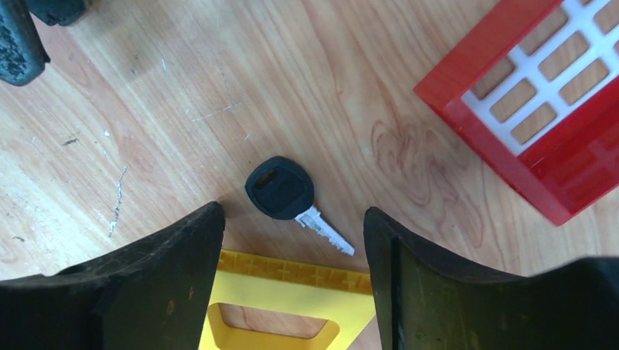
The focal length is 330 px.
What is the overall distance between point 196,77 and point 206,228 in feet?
0.192

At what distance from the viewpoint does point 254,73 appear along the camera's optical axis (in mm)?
126

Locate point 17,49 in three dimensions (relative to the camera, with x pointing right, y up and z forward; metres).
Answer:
(-0.077, 0.033, 0.085)

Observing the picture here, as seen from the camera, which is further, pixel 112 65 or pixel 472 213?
pixel 472 213

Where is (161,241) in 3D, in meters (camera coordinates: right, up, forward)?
(-0.044, -0.020, 0.097)

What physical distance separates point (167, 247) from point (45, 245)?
0.116m

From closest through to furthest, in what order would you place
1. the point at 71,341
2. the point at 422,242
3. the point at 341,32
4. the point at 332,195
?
the point at 71,341
the point at 422,242
the point at 341,32
the point at 332,195

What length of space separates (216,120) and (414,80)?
0.080m

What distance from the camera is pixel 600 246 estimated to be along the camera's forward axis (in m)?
0.160

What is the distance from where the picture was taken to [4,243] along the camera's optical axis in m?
0.161

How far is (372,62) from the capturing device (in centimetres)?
12.4

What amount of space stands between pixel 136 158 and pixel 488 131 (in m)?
0.137

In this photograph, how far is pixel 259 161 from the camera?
0.141 metres

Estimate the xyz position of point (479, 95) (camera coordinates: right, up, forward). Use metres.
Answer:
(0.066, 0.031, 0.128)

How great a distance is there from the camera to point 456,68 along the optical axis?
108 mm

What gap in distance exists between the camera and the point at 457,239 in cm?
15.8

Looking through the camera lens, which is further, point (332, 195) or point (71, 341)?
point (332, 195)

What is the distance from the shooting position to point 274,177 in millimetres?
138

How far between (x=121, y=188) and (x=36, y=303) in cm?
11.0

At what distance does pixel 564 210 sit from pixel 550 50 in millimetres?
59

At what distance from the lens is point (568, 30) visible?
118 mm

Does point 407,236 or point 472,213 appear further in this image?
point 472,213

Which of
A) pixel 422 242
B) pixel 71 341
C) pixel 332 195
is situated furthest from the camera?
pixel 332 195
